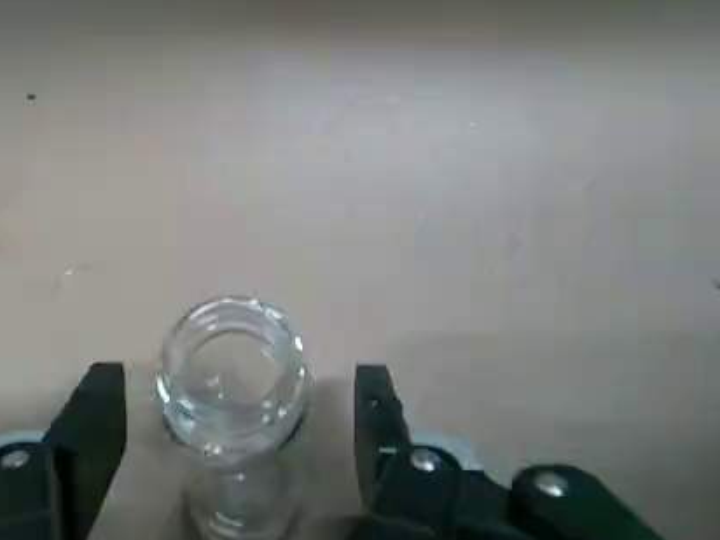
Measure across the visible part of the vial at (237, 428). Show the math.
True size: about 2.2 cm
Edge pixels: (177, 442), (305, 414)
Size in pixels = sqrt((305 - 177)^2 + (442 - 414)^2) = 131 px
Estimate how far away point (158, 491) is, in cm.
16.1
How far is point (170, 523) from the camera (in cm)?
15.7
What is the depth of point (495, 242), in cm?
20.5
